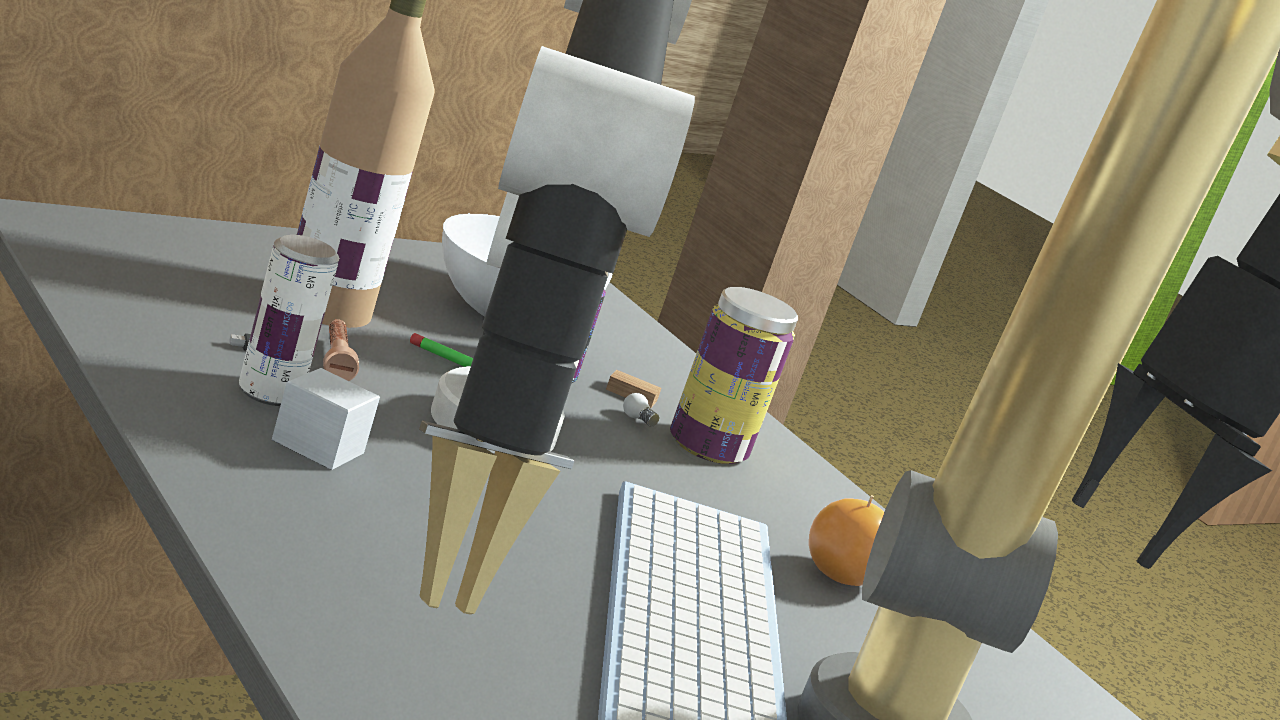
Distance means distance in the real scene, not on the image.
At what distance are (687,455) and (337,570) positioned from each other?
462 mm

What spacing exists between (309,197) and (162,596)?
76.1 centimetres

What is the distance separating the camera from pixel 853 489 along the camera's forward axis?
5.150 ft

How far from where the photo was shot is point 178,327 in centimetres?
142.1

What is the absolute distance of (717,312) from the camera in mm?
1495

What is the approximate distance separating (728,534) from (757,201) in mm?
1638

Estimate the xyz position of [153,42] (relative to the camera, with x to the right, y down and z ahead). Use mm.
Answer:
(-511, -334, 1718)

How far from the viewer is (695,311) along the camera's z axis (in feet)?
10.01

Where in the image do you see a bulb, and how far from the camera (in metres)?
(640, 409), 1.542 metres

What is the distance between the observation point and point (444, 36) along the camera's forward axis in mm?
1898

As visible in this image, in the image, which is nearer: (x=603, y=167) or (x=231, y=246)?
(x=603, y=167)

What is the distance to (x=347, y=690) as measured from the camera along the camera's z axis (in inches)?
39.77

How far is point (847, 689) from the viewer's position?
1.14 metres

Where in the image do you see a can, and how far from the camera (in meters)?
(288, 316), 1.307 meters

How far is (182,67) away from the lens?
1747 mm

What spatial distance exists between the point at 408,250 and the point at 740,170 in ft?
4.16

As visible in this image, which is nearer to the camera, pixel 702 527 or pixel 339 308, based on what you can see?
pixel 702 527

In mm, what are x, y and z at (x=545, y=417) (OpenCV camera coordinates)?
(-55, 33, 948)

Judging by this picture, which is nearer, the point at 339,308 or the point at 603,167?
the point at 603,167
